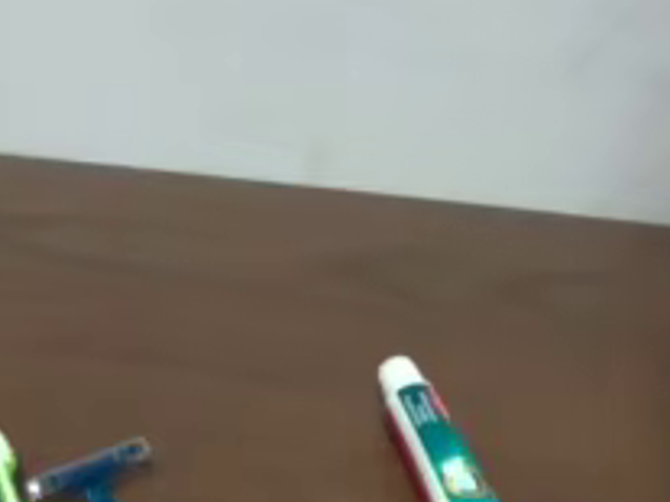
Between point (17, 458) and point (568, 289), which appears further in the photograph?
point (568, 289)

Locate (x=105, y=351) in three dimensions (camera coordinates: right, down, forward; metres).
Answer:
(-0.098, 0.044, 0.450)

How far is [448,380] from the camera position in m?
0.450

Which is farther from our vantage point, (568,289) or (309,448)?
(568,289)

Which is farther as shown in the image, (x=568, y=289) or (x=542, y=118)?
(x=542, y=118)

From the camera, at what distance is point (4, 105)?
62.6cm

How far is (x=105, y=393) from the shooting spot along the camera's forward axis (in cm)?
42.2

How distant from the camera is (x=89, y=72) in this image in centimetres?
61.1

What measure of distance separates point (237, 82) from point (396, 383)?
260 mm

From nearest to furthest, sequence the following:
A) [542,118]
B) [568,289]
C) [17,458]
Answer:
[17,458] → [568,289] → [542,118]

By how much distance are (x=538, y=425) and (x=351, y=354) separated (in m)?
0.089

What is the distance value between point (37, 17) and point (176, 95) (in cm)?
8.6

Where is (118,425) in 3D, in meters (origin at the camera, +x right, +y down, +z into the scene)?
(-0.083, 0.068, 0.402)

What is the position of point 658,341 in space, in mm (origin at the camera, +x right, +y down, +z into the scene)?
(153, 43, 492)

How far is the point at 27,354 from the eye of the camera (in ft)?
1.452

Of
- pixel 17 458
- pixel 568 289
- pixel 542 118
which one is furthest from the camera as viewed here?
pixel 542 118

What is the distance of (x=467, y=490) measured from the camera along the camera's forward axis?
352mm

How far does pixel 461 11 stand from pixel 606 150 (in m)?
0.114

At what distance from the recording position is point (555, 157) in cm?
60.5

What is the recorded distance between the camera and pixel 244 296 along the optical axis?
0.503m

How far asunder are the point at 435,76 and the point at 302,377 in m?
0.221

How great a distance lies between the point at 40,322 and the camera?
46.8 cm

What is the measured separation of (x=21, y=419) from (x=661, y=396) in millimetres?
266
